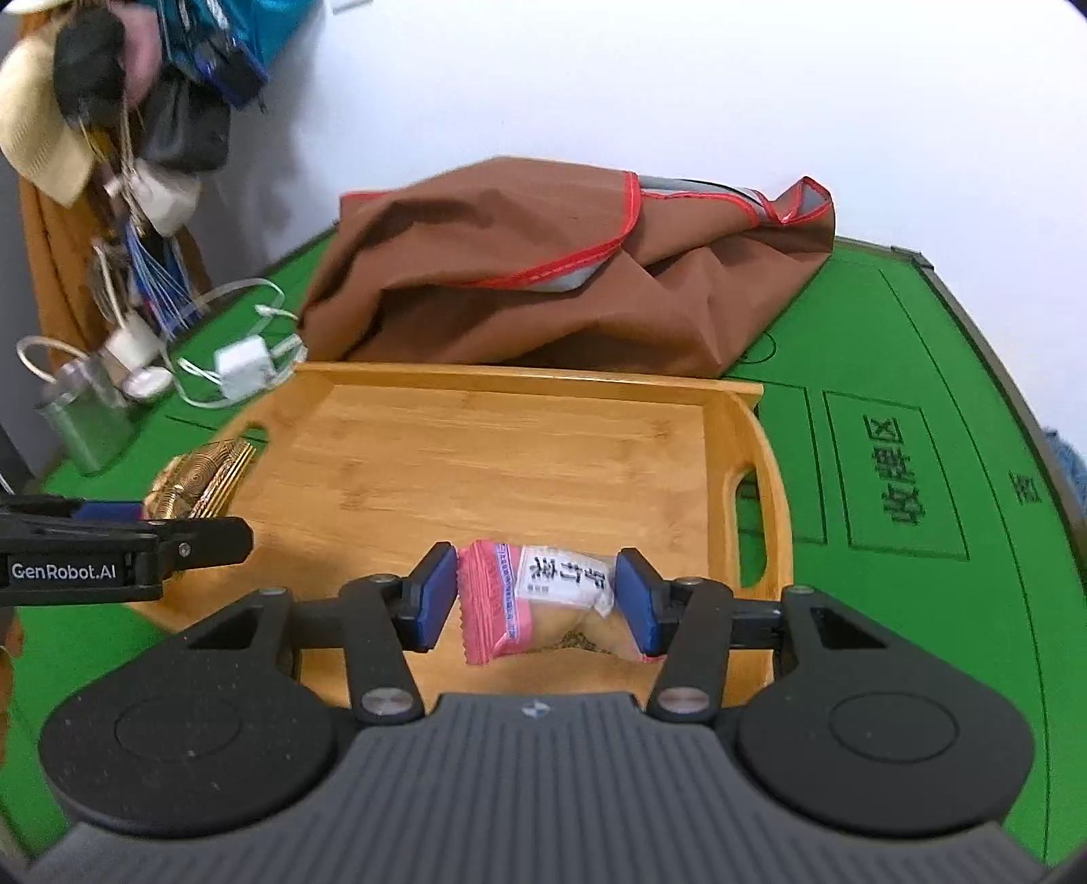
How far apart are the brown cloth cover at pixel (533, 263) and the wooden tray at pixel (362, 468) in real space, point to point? It's about 182 mm.
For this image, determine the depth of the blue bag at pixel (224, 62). 467 mm.
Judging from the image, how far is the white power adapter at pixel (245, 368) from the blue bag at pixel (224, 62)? It comes to 494 mm.
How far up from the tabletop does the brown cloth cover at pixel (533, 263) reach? Its top is 137 mm up.
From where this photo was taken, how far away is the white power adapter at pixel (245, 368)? It's 420 mm away.
